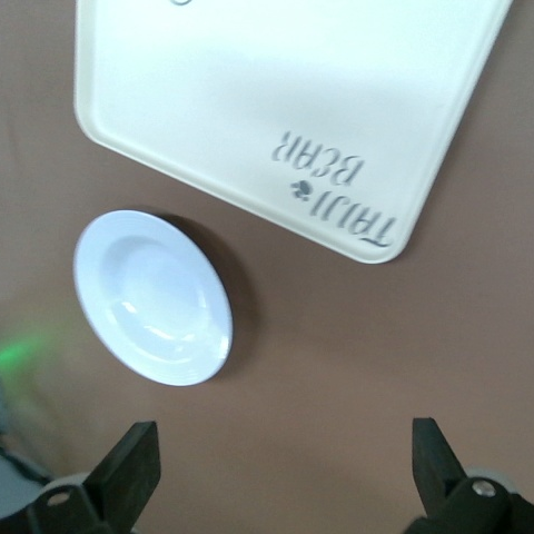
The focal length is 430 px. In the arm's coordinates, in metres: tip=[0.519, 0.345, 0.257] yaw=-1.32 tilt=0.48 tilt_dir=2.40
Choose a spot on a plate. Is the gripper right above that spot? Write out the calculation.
Plate: at (152, 299)
Going straight down, the gripper lands at: (415, 238)
Offset right in the image: about -0.308 m
Offset up in the image: about -0.108 m
Image right, in the arm's axes = (cos(yaw), sin(yaw)) = (cos(-1.32), sin(-1.32)) = (0.248, -0.969)
Image up, in the arm's axes = (-sin(yaw), cos(yaw)) = (0.969, 0.248)
Move = offset right * image right + offset up * image up = -0.308 * (0.248, -0.969) + (-0.108) * (0.969, 0.248) = (-0.181, 0.272) m
New position = tip + move = (0.519, 0.345) + (-0.181, 0.272) = (0.338, 0.617) m
Length of the move = sqrt((-0.181)^2 + 0.272^2) = 0.327 m
Lined up (within 0.02 m)? 0.327 >= 0.02, so no
